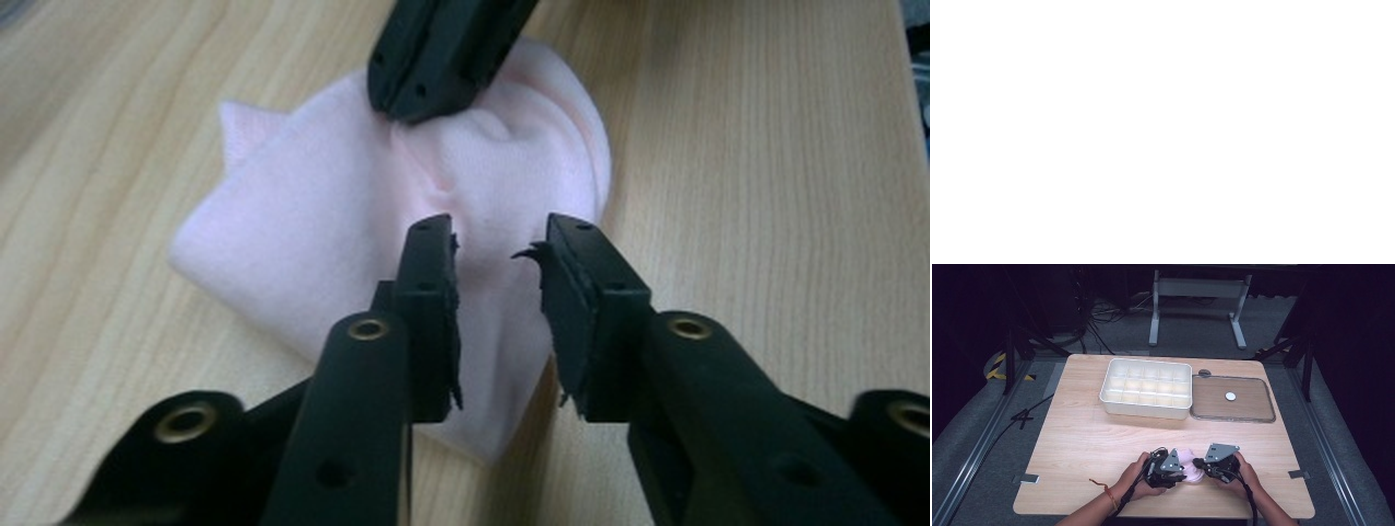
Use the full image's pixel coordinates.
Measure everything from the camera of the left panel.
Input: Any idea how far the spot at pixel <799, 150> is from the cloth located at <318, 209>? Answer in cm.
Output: 13.3
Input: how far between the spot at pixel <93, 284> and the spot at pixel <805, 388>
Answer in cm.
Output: 17.9
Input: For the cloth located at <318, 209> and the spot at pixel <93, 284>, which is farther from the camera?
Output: spot at pixel <93, 284>
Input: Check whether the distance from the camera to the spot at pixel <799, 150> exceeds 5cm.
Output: Yes
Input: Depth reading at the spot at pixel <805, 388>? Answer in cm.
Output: 10.7
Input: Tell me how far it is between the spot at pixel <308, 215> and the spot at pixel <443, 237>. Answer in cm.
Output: 3.0
